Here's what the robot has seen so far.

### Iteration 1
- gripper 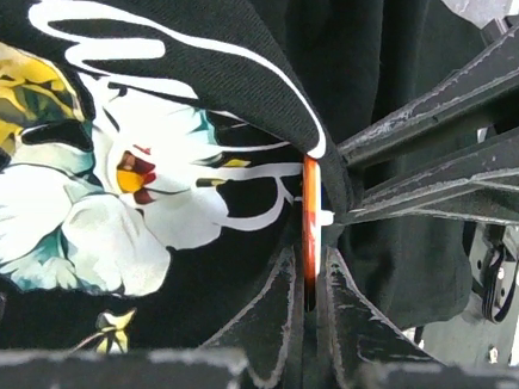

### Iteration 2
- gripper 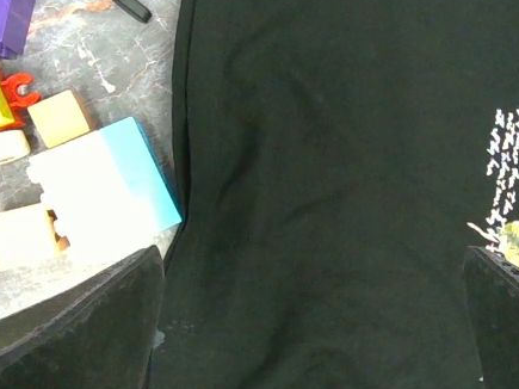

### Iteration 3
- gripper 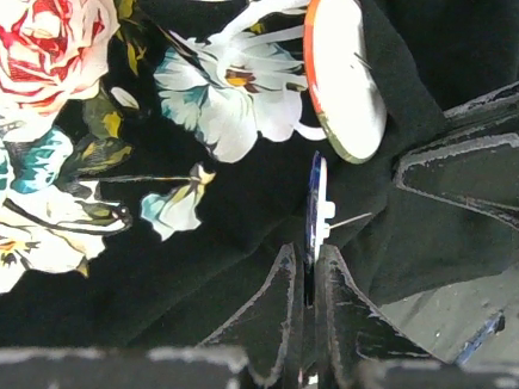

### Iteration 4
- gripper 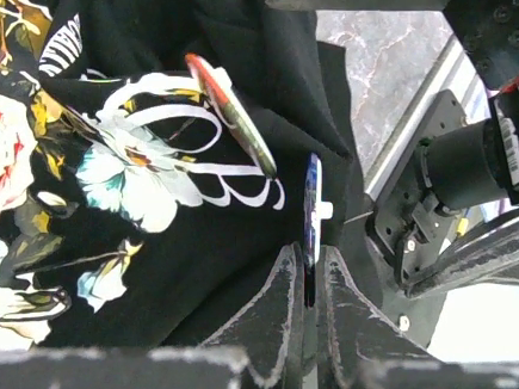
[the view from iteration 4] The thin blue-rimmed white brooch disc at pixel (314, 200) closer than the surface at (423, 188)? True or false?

True.

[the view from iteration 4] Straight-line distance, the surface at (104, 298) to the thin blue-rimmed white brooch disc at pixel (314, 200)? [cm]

12.4

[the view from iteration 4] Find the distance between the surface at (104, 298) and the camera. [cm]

22.1

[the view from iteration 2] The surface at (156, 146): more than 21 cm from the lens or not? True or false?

True.

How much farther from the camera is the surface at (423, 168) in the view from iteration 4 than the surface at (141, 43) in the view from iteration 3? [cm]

21.0

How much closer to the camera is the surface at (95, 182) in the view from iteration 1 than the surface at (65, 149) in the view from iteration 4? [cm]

8.4

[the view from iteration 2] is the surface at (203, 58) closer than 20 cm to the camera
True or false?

False.

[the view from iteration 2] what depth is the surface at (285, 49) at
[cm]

32.4

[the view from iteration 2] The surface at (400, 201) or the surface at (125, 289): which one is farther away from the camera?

surface at (400, 201)

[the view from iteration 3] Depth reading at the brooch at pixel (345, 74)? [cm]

12.2

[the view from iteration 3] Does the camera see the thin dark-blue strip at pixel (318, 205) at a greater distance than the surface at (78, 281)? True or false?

False.

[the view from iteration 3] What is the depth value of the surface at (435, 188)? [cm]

13.6

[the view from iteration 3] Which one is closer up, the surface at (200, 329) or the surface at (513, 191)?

surface at (513, 191)

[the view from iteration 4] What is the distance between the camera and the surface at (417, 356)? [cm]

7.2

